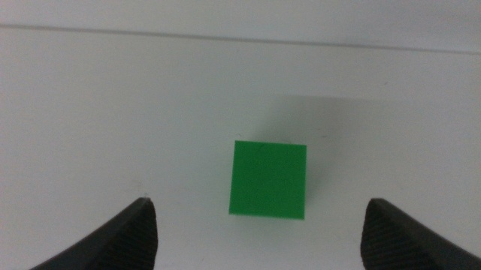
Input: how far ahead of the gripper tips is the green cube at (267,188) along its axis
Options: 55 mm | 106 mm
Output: 106 mm
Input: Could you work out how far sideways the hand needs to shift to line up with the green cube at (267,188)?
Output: Right 12 mm
